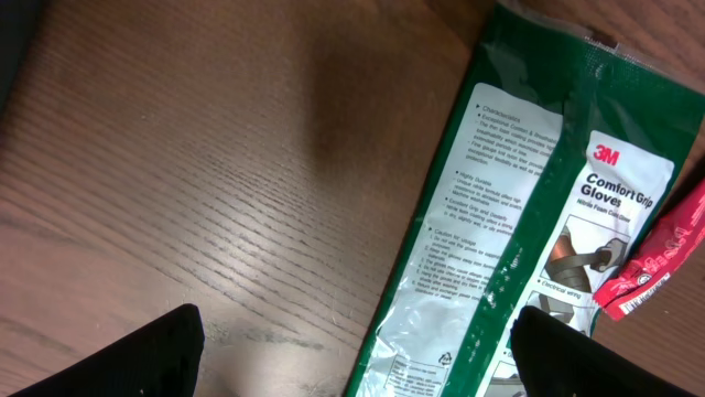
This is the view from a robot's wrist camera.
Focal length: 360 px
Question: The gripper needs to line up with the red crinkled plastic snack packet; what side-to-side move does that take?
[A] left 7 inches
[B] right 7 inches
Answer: B

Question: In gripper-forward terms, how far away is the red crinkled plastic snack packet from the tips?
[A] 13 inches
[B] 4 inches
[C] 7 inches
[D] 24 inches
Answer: B

